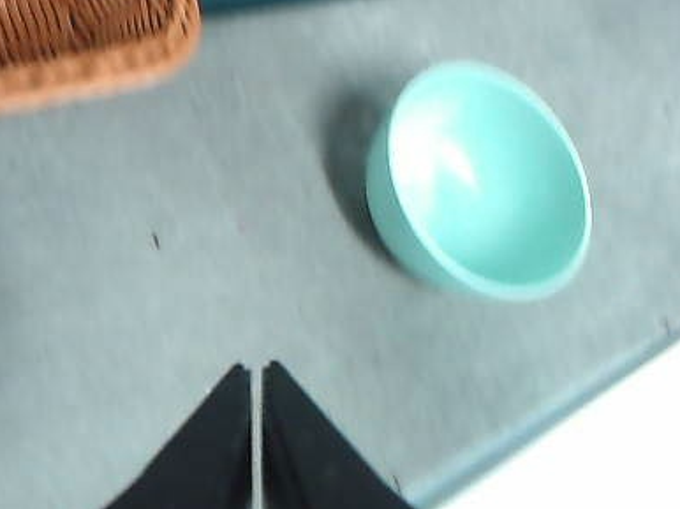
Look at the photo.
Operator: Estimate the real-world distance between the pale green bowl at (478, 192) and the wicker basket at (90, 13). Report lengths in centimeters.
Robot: 23.7 centimeters.
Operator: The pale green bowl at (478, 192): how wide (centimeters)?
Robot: 12.0 centimeters.
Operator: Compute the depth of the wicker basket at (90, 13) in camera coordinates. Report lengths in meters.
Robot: 0.363 meters.
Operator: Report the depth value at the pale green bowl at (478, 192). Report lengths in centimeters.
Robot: 45.7 centimeters.
